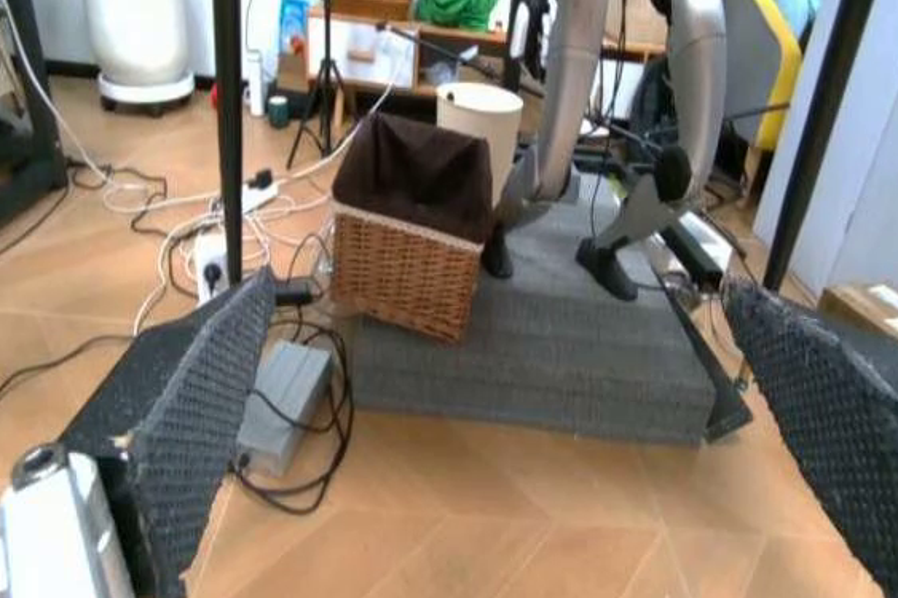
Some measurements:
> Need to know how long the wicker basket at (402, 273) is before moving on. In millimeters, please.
292
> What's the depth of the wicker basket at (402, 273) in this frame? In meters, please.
1.057
